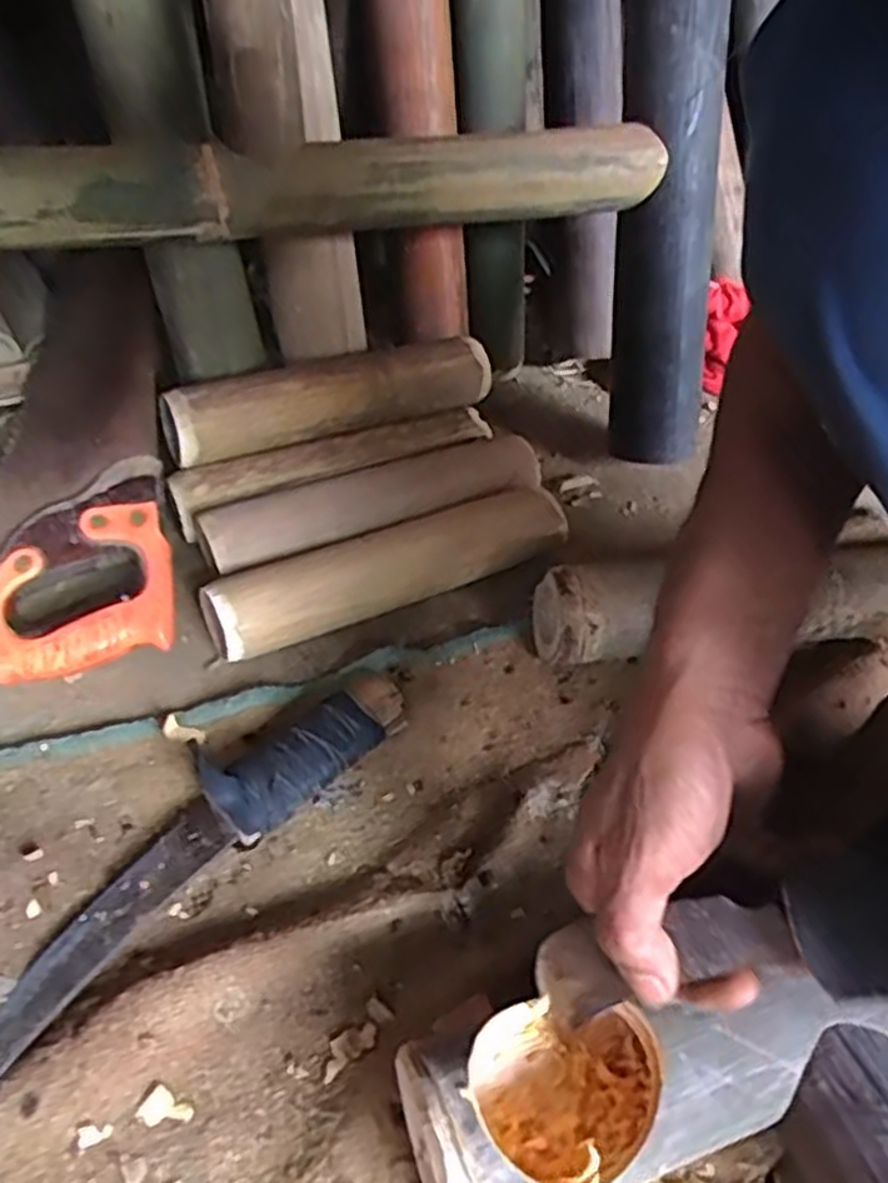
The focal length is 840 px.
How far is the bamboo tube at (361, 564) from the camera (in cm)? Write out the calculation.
Opposite edges: (207, 628), (567, 518)
Actual size ≈ 27.1 cm
Size in pixels = √((567 − 207)² + (628 − 518)²) = 376 px
Depth = focal length × actual size ÷ size in pixels = 840 × 27.1 ÷ 376 = 60.5 cm
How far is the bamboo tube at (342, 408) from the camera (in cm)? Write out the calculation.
Opposite edges: (164, 432), (489, 362)
Actual size ≈ 26.4 cm
Size in pixels = √((489 − 164)² + (432 − 362)²) = 332 px
Depth = focal length × actual size ÷ size in pixels = 840 × 26.4 ÷ 332 = 66.8 cm
